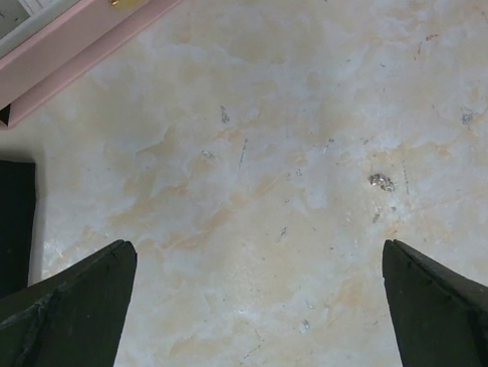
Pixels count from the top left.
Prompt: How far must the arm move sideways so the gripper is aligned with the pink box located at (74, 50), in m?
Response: Left 0.089 metres

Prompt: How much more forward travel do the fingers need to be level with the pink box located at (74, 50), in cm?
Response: 10.8 centimetres

